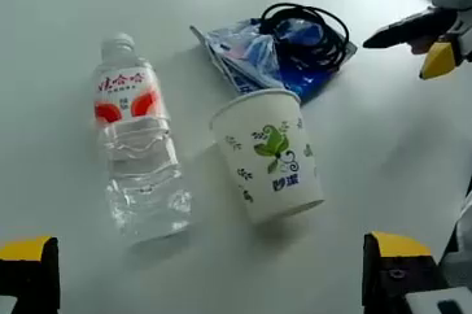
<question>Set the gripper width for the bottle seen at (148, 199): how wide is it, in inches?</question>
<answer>1.8</answer>
